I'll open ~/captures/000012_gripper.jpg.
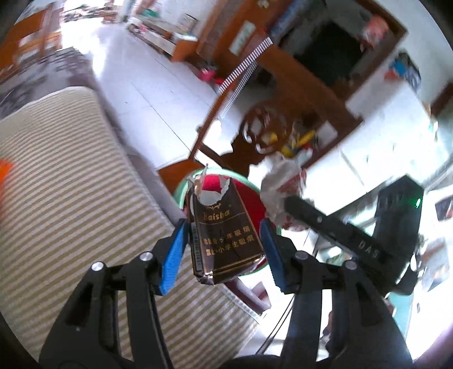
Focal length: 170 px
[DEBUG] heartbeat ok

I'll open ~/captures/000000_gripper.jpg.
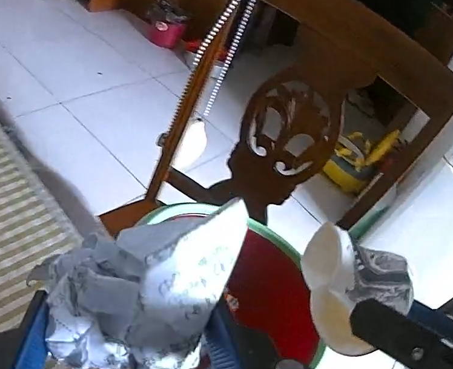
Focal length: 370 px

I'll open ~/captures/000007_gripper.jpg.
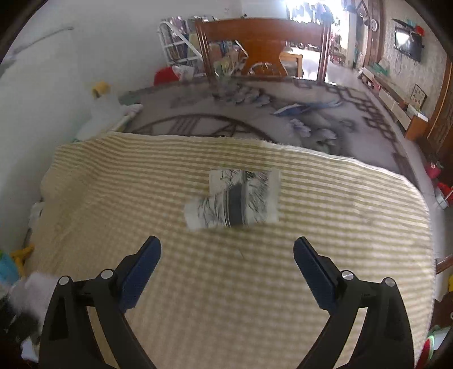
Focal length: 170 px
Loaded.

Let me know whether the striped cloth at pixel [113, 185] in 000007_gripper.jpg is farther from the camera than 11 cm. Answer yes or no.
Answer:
Yes.
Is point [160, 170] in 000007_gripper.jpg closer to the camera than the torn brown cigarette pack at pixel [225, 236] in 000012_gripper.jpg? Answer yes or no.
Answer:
No.
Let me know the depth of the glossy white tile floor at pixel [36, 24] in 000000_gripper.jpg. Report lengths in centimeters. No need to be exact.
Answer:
189 cm.
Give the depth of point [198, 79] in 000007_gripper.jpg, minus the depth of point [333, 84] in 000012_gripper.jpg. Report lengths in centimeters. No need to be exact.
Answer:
-194 cm.
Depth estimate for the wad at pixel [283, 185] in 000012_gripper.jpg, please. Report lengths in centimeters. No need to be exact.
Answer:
16 cm.
